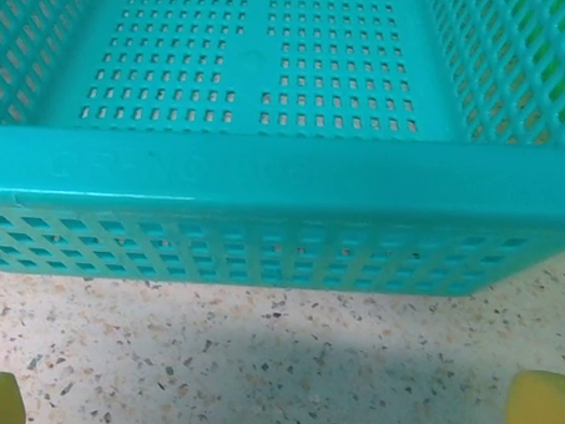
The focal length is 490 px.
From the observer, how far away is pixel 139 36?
276 millimetres

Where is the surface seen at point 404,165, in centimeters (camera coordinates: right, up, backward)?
(2.1, 0.8, -8.5)

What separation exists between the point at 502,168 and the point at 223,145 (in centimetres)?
4.8

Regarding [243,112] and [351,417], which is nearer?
[351,417]

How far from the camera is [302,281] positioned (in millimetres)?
172

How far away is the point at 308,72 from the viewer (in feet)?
0.862

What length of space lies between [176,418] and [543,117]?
16.0 centimetres

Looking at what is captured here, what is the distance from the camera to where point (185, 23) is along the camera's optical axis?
28.6 cm

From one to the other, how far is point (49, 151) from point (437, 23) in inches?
9.73

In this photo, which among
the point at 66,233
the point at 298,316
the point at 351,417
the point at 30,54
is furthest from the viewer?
the point at 30,54

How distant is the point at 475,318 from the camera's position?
0.610ft

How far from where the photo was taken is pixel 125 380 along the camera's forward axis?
0.534 ft

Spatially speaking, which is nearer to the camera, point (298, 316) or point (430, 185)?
point (430, 185)

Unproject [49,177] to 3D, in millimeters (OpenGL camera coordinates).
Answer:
(-40, 6, -81)

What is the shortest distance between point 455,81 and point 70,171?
0.207 metres

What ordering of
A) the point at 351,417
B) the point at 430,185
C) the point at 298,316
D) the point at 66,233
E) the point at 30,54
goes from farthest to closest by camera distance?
the point at 30,54
the point at 298,316
the point at 351,417
the point at 66,233
the point at 430,185

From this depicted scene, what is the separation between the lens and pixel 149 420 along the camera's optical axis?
0.510 feet

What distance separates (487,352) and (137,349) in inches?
4.91

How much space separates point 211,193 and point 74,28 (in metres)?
0.232

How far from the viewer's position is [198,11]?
295 mm

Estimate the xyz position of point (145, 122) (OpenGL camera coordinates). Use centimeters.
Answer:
(-6.7, 4.3, -23.4)

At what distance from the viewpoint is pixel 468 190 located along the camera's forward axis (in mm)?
83

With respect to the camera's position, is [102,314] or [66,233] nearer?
[66,233]
